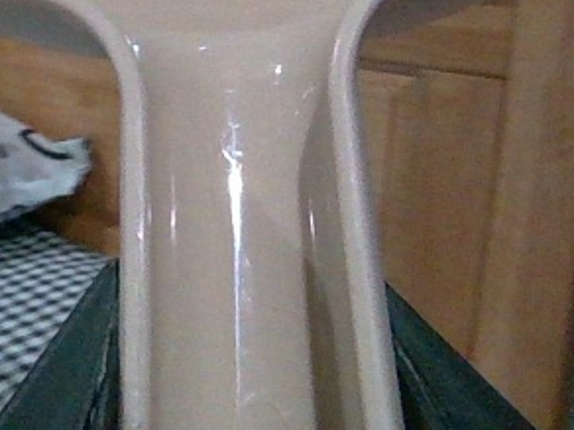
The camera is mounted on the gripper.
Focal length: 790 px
**Question:** Compute the depth of point (443,201) in camera coordinates. (in metres)
**Answer:** 0.714 m

**Question:** Work out how far point (32,297) is from point (291,126). (in metres)
**Answer:** 0.735 m

**Question:** Work out which of point (291,126) and point (32,297) is closer to the camera.
**Answer:** point (291,126)

**Question:** Any idea how far point (126,83) is from point (443,201), in metres?
**Answer:** 0.640 m

**Question:** Work out how far point (75,30) is from the camera's viewpoint. (in metres)
**Answer:** 0.102 m

